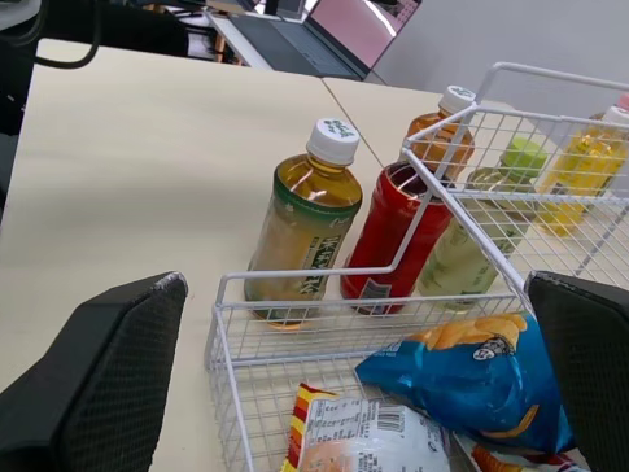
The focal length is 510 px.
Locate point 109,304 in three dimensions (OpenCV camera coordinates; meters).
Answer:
(-0.031, 0.010, 0.076)

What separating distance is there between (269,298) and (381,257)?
0.283ft

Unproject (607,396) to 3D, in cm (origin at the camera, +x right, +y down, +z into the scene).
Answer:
(4.4, 2.4, 7.5)

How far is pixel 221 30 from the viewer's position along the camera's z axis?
1192mm

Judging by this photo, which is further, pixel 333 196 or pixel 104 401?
pixel 333 196

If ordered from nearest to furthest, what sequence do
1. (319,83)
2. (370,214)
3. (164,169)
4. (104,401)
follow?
1. (104,401)
2. (370,214)
3. (164,169)
4. (319,83)

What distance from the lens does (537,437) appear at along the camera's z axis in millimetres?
271

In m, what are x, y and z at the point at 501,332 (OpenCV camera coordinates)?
(0.100, 0.052, 0.268)

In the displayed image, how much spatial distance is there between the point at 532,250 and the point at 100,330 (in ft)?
1.80

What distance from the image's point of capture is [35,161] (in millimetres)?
443

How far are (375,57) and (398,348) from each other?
98.0 centimetres

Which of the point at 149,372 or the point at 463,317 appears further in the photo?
the point at 463,317

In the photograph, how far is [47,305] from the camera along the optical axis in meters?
0.34

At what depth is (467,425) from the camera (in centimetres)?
28.3

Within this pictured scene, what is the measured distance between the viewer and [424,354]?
30.2 centimetres

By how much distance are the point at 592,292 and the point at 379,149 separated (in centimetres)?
56.6

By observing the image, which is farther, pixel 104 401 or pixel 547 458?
pixel 547 458

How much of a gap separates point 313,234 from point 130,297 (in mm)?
245

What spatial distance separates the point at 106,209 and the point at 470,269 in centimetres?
30.0

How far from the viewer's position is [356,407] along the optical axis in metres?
0.30

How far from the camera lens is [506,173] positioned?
14.87 inches

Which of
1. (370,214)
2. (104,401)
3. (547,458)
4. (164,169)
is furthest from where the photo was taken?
(164,169)

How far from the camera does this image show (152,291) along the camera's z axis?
85mm
